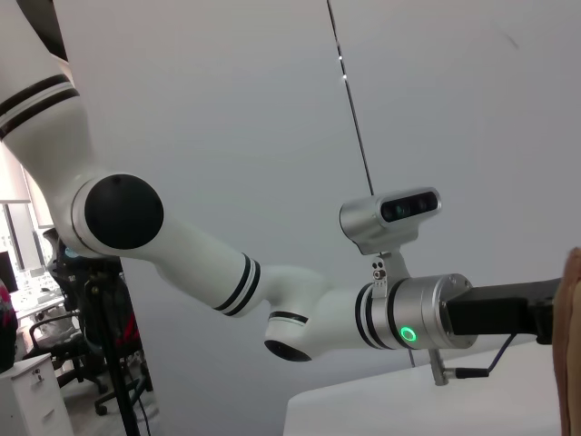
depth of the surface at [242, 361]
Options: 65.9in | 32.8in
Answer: 32.8in
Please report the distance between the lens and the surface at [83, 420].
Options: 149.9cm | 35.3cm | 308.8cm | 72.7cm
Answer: 308.8cm
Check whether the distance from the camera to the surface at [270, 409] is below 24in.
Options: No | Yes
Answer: No
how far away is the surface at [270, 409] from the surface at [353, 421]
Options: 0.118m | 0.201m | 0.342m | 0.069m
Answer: 0.201m
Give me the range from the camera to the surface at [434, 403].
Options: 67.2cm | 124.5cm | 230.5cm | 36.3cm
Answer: 67.2cm
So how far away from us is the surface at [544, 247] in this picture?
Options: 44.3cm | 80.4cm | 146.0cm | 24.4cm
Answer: 80.4cm
